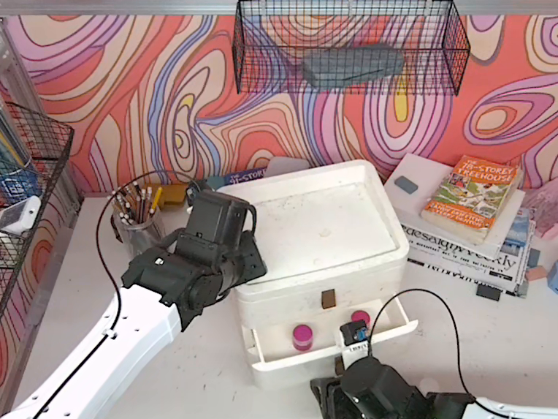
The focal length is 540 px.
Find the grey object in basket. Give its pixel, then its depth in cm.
(318, 66), 102.3 cm
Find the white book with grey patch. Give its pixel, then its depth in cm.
(410, 184), 111.3 cm
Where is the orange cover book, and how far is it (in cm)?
(471, 197), 105.0 cm
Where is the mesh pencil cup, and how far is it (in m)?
(134, 205), 0.997 m
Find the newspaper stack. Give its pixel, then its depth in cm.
(507, 271), 104.1 cm
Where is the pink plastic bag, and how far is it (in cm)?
(552, 205), 119.3 cm
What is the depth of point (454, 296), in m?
1.06
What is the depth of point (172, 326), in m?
0.53
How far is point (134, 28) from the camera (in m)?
0.96
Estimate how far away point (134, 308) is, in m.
0.52
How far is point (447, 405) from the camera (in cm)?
63.0
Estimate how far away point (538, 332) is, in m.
1.03
